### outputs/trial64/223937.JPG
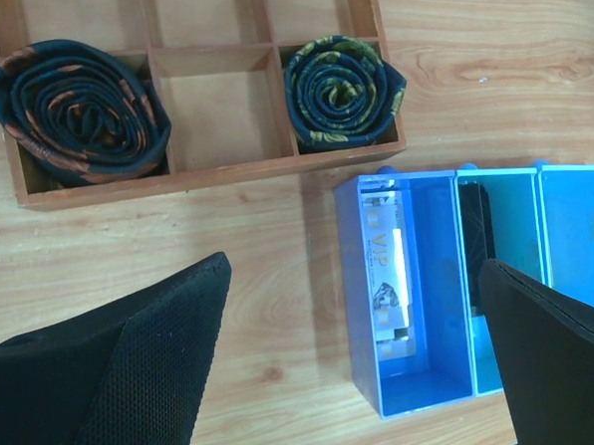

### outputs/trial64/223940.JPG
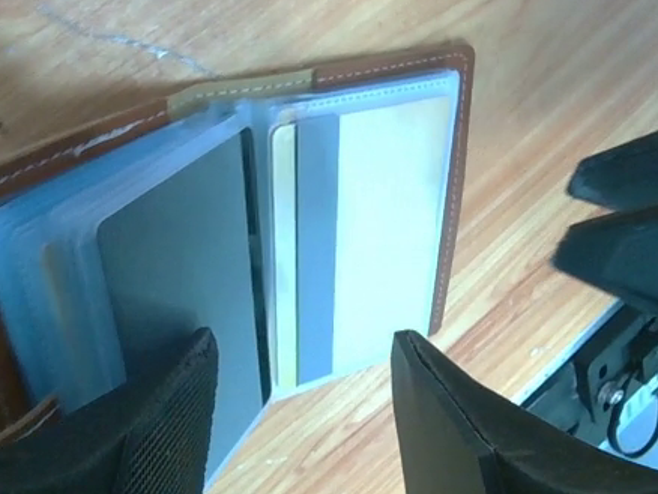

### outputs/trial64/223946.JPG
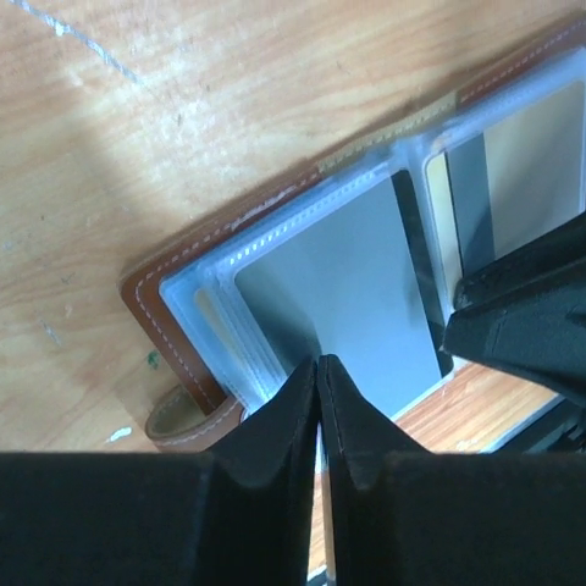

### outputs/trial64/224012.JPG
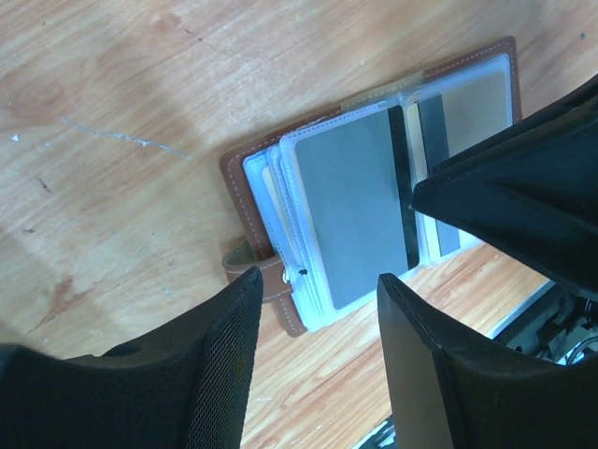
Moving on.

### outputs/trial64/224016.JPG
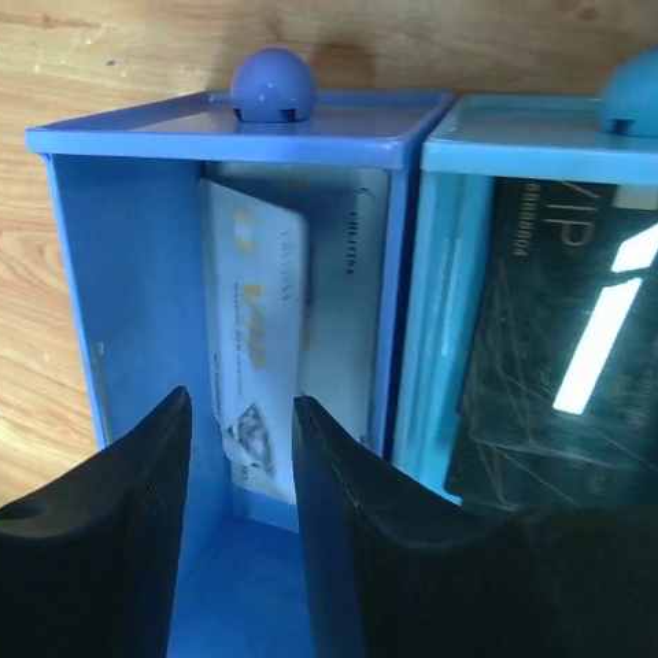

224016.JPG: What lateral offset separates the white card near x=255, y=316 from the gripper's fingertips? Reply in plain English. 4 mm to the right or so.
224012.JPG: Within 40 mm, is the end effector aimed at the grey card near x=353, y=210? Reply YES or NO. YES
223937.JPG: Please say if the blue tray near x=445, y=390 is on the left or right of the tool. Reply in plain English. Confirmed: right.
